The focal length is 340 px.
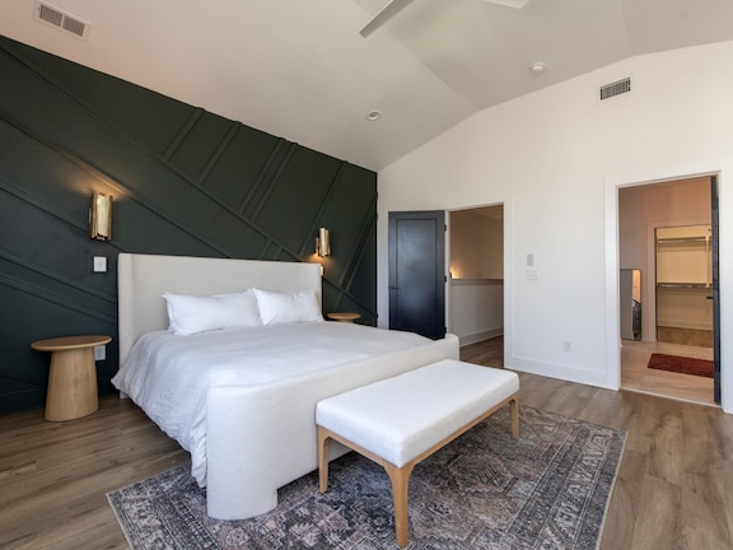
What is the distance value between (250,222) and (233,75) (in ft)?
4.65

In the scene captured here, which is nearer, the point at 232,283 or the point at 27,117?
the point at 27,117

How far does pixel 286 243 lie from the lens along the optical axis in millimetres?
4165

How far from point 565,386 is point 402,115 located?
348cm

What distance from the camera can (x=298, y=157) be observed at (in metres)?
4.26

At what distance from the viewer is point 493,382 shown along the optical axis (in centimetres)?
201

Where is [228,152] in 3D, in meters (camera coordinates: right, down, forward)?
(-1.46, -1.30, 3.60)

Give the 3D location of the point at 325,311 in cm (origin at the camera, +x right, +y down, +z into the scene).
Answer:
(-56, 49, 458)

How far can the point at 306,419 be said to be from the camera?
1661 millimetres

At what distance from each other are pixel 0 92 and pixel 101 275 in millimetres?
1453

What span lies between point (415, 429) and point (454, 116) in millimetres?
4059

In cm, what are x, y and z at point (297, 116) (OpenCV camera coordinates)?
(-77, -176, 377)

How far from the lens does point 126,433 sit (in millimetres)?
2272

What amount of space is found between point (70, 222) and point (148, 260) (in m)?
0.60

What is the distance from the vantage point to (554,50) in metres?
3.14

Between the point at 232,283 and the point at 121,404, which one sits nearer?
the point at 121,404

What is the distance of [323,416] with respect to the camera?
5.44 ft

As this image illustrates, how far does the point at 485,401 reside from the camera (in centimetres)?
187

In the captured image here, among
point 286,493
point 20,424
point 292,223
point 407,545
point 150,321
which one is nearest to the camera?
point 407,545

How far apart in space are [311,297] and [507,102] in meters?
3.24

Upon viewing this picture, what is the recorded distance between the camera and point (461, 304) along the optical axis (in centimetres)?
530

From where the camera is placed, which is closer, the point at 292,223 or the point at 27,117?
the point at 27,117

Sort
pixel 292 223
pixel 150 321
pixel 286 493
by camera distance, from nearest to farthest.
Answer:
pixel 286 493 → pixel 150 321 → pixel 292 223
